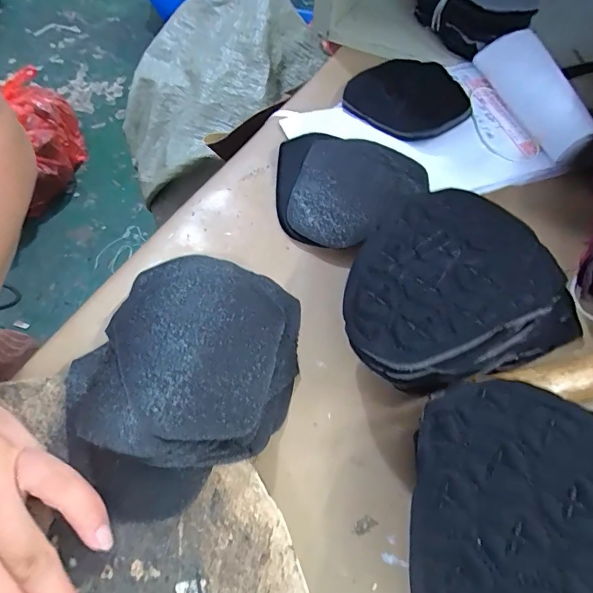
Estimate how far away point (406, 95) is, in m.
0.36
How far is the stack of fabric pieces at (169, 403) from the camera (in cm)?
23.1
